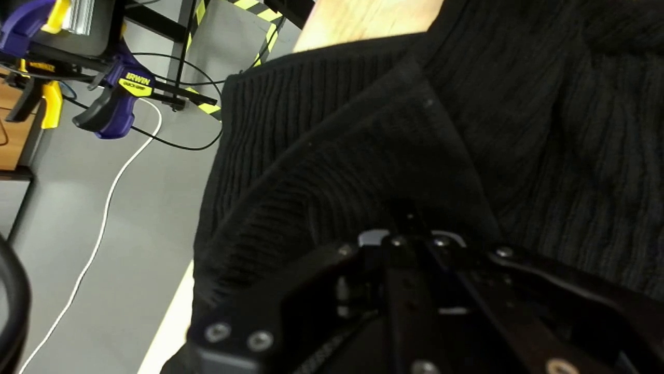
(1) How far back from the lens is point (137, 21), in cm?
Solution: about 137.8 centimetres
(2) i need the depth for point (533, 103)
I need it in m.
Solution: about 0.149 metres
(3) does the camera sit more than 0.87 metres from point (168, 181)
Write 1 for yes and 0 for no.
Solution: 1
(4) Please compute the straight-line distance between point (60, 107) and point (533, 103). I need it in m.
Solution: about 0.722 metres
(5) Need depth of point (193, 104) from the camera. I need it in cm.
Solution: about 162.2 centimetres
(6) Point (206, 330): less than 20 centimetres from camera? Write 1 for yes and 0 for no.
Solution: 1
